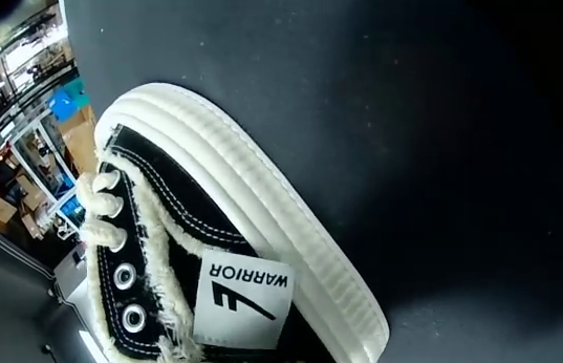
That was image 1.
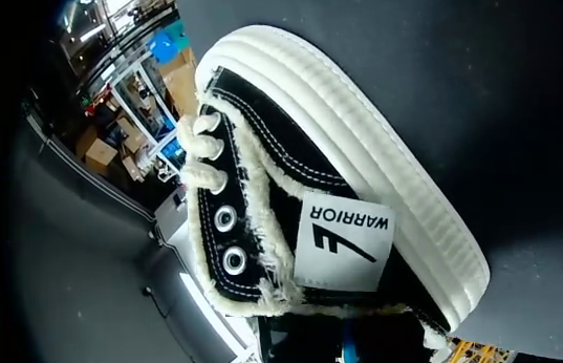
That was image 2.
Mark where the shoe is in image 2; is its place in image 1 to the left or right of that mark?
left
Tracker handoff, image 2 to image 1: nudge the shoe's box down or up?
down
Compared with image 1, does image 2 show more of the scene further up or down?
down
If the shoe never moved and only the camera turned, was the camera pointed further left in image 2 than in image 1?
yes
